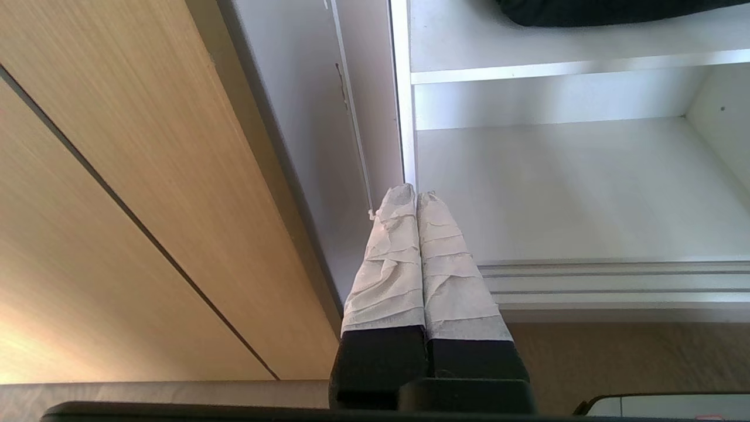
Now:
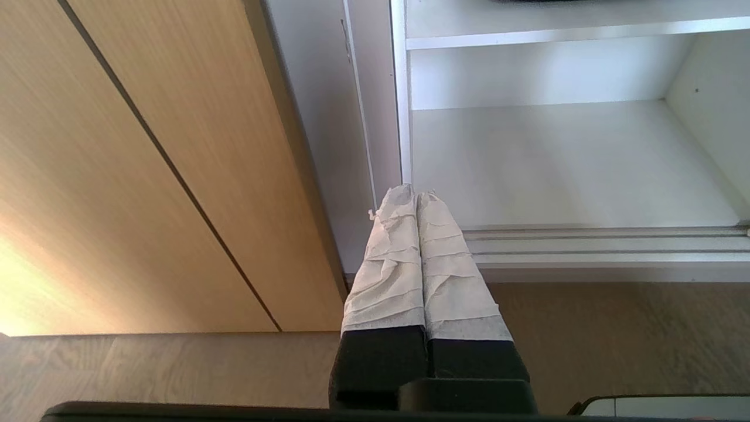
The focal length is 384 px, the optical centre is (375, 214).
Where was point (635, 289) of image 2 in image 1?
[663, 330]
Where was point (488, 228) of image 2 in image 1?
[501, 263]
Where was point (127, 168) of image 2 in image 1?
[94, 232]
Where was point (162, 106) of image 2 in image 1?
[126, 170]
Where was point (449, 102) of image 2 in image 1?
[456, 121]
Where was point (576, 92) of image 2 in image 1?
[592, 111]
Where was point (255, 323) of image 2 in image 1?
[250, 372]
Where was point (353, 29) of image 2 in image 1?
[349, 71]
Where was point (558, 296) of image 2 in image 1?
[579, 338]
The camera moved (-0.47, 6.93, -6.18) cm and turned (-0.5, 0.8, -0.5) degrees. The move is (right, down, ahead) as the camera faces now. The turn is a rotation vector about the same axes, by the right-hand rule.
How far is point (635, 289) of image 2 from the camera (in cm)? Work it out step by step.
In image 1: (663, 330)
Lens distortion: small
Corrected for the turn = (663, 330) rotated by (0.5, -0.8, 0.5) degrees = (653, 328)
Parallax in y = 328 - 289 = 39 px
Pixels from centre = 328 - 214 = 114 px
Depth = (focal length × move down - pixels from centre × move ahead) / parallax = (384 × 6.93 - 114 × (-6.18)) / 39 = (2661.12 - (-704.52)) / 39 = 3365.64 / 39 = 86.3 cm
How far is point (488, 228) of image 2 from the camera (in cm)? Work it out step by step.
In image 1: (501, 263)
Lens distortion: small
Corrected for the turn = (501, 263) rotated by (0.5, -0.8, 0.5) degrees = (495, 260)
Parallax in y = 260 - 228 = 32 px
Pixels from centre = 260 - 214 = 46 px
Depth = (focal length × move down - pixels from centre × move ahead) / parallax = (384 × 6.93 - 46 × (-6.18)) / 32 = (2661.12 - (-284.28)) / 32 = 2945.4 / 32 = 92.0 cm
